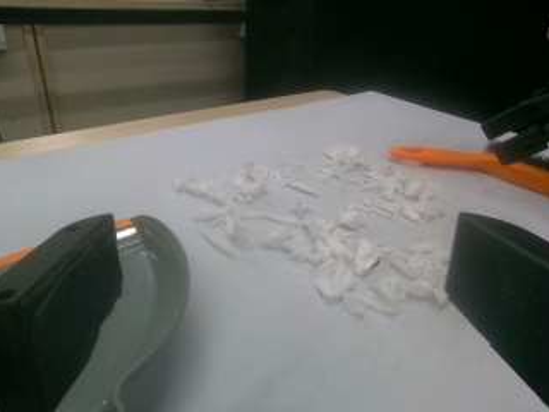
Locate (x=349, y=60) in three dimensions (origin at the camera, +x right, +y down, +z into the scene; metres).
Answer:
(0.258, -0.506, 1.319)

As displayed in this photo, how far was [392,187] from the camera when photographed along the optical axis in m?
0.374

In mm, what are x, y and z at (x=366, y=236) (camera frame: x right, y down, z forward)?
(72, 24, 301)

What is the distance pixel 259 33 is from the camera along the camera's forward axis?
1558mm

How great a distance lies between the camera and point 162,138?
16.76 inches

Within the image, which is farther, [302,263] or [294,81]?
[294,81]

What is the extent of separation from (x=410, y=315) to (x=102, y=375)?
0.580 feet

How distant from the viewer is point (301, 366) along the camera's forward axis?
192 millimetres

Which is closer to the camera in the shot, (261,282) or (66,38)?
(261,282)

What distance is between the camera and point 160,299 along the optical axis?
215mm

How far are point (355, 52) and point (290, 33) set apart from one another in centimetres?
31.7

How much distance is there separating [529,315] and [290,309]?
0.524ft

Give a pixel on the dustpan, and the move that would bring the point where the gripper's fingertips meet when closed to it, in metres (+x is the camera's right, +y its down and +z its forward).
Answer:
(153, 284), offset (-0.077, 0.041, 0.114)

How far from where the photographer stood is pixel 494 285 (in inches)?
3.30

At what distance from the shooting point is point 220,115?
0.585m

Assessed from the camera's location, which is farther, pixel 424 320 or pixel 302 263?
pixel 302 263

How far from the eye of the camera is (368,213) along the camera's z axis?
33.0cm

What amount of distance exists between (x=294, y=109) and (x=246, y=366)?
0.443 meters
